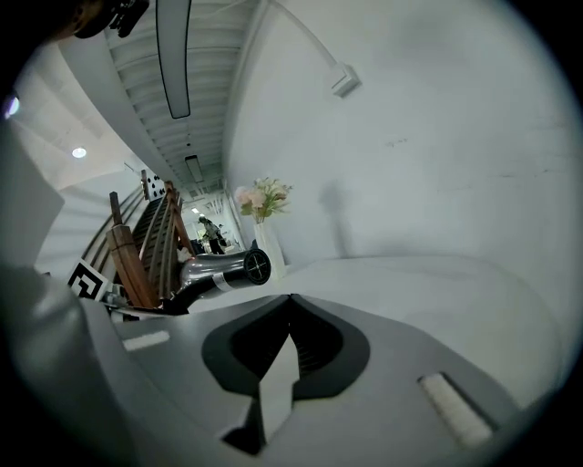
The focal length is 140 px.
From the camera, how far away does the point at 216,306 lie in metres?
0.415

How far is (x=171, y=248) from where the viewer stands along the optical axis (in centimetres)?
179.4

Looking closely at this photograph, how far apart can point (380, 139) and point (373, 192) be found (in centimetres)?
17.1

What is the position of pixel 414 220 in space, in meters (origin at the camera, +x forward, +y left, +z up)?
(0.326, -0.356, 0.029)

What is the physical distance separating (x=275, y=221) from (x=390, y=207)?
3.147ft

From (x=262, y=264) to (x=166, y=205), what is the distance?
290.4cm

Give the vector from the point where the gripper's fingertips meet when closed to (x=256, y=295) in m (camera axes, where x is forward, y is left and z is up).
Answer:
(0.309, 0.109, -0.161)

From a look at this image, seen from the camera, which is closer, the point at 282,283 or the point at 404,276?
the point at 404,276

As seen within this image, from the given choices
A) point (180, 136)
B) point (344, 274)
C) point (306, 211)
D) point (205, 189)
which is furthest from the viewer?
point (205, 189)

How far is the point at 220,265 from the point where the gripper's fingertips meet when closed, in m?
0.110

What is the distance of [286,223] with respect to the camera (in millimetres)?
1046

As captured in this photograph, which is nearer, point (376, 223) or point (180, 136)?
point (376, 223)

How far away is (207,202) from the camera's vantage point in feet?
12.796

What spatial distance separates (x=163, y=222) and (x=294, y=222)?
203.0 cm

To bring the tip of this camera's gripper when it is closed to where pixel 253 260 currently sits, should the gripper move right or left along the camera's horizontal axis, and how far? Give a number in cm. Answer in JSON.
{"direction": "left", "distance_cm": 4.0}

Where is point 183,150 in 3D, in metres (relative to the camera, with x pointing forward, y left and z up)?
(1.849, 1.911, 1.409)

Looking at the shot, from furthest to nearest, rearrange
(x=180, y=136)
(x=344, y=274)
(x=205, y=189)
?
(x=205, y=189) → (x=180, y=136) → (x=344, y=274)

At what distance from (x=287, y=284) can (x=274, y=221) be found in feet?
2.816

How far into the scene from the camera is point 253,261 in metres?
0.162

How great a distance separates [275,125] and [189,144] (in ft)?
7.016

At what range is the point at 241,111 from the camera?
1.038m

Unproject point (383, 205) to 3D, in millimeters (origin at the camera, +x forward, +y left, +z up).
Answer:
(400, -297, 80)

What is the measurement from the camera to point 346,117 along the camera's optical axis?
37.5 cm

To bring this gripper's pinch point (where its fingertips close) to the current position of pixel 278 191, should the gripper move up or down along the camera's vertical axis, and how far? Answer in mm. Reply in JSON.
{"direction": "up", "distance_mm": 171}

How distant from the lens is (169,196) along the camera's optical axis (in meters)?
2.173

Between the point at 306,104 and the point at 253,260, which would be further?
the point at 306,104

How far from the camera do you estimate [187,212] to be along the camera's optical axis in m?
3.779
